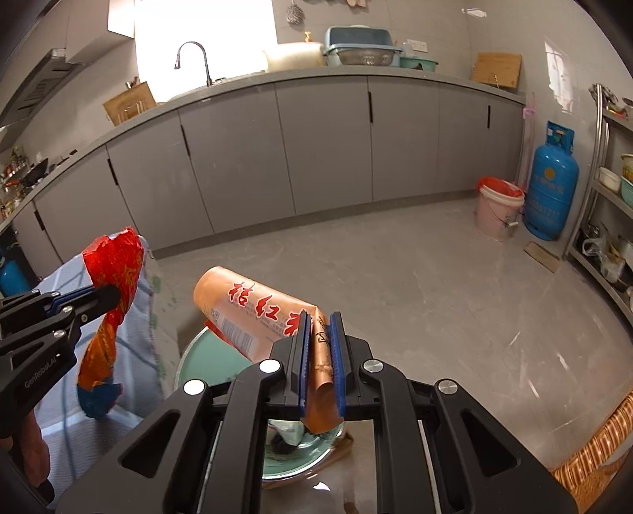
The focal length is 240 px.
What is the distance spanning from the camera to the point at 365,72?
0.81 meters

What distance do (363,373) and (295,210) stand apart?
1.15 meters

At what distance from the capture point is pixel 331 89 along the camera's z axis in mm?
856

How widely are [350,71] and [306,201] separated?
0.66 metres

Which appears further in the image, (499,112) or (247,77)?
(499,112)

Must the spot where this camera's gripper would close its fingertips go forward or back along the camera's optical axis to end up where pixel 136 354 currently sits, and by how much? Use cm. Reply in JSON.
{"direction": "forward", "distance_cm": 9.5}

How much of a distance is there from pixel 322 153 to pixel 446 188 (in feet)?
2.58

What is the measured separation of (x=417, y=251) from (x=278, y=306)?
998 millimetres

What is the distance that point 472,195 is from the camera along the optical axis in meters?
1.33

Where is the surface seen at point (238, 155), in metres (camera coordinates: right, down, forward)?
(-0.342, -0.456, 0.962)

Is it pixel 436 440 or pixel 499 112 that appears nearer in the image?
pixel 436 440

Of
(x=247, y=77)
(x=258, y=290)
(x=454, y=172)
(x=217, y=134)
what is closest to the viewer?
(x=258, y=290)

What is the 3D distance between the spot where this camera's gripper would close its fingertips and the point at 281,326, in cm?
2.1

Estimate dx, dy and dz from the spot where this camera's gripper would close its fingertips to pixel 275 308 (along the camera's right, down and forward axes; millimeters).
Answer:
(-26, -7, 13)

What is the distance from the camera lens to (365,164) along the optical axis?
110.3cm

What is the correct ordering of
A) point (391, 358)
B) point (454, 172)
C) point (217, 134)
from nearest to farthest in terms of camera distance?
point (391, 358) < point (217, 134) < point (454, 172)

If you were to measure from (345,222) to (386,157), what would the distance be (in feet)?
1.31

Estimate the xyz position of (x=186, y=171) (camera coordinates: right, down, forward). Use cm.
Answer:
(-58.9, -40.3, 93.8)

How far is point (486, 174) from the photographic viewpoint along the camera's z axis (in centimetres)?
125.3

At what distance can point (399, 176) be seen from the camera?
3.848ft

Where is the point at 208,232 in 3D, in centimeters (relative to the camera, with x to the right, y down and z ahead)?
(-55.0, -14.2, 115.0)

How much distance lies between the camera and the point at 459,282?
2.785 ft

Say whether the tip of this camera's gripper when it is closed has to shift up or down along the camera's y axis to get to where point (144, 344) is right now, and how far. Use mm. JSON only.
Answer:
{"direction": "down", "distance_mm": 79}

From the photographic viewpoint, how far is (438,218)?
3.983 ft

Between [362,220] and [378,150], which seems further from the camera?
[362,220]

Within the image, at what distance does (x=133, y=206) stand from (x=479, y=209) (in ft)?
5.79

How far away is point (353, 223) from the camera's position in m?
1.23
